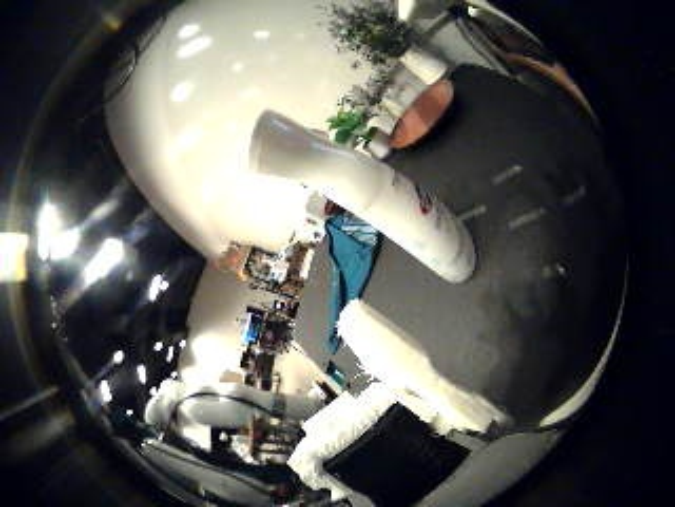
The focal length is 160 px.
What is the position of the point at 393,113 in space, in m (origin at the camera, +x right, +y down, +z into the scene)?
(0.214, -0.501, 0.443)

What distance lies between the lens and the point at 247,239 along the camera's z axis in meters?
2.343

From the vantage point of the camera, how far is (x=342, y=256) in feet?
1.569

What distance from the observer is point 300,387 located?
213.2 cm

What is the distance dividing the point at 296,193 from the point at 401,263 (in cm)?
115.9

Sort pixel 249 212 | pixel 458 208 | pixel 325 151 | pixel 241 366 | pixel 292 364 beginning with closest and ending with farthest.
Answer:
pixel 325 151 < pixel 458 208 < pixel 249 212 < pixel 292 364 < pixel 241 366

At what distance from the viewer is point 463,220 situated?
188 millimetres

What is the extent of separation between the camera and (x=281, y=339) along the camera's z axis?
4001 mm

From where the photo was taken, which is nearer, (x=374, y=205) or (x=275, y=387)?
(x=374, y=205)

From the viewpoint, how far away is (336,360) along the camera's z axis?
1.129 feet

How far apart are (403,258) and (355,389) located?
0.272 meters

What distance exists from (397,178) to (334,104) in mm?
784

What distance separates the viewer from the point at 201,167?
3.586 feet

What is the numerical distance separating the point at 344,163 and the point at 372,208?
40 millimetres

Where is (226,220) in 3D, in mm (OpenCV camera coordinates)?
(-1505, -408, 1933)

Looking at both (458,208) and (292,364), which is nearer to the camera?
(458,208)

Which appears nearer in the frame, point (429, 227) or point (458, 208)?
point (429, 227)

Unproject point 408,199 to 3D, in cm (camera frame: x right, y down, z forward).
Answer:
(6.0, -4.1, 12.0)

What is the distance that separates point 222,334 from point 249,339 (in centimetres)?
137.6

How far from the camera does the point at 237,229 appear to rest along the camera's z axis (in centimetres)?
209.3

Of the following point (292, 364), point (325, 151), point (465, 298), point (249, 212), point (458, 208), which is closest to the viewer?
point (325, 151)

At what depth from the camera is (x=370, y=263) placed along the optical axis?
0.363 metres

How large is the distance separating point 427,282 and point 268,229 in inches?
76.58
